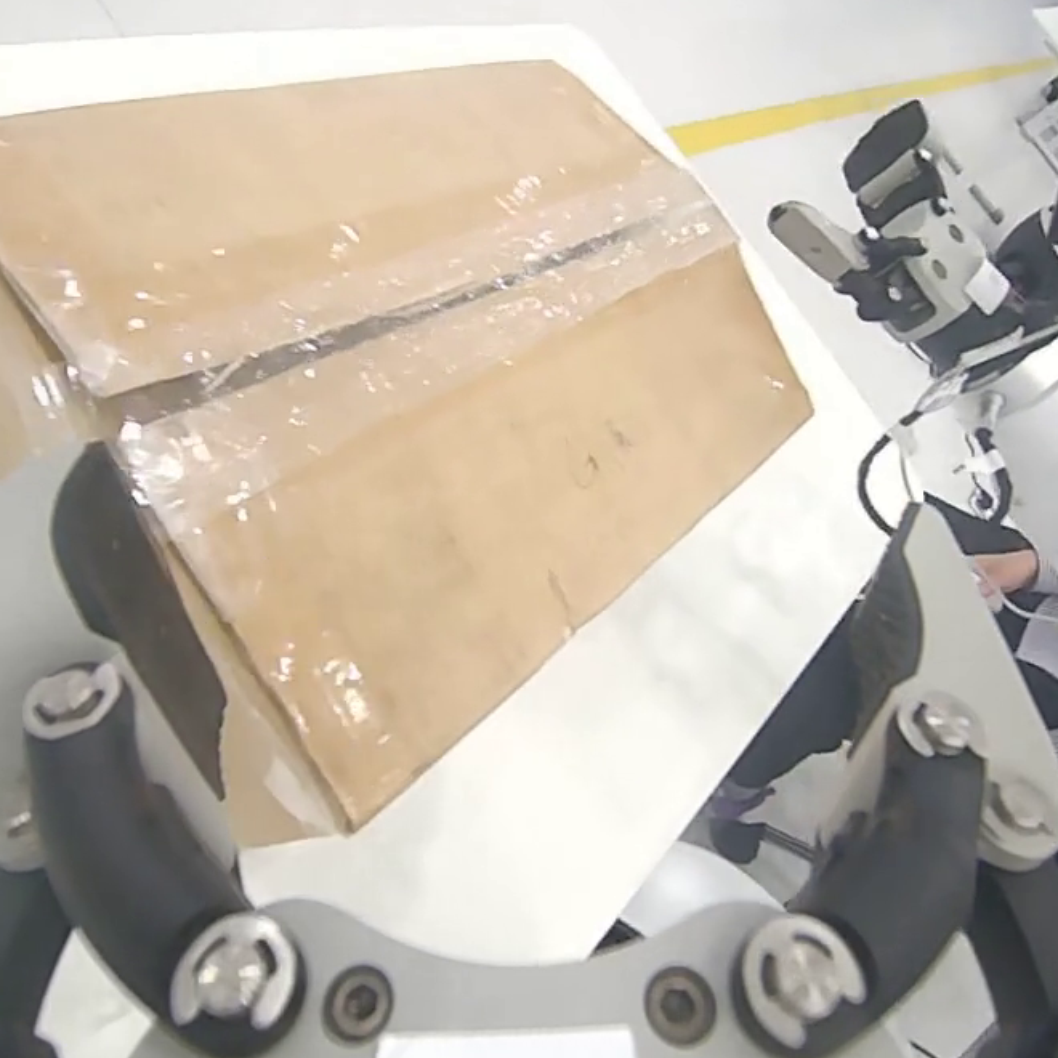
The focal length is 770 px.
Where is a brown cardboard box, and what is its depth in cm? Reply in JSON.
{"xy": [415, 356], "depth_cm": 25.1}
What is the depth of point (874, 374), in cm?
214.7
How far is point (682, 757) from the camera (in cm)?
46.1
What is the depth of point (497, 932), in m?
0.363
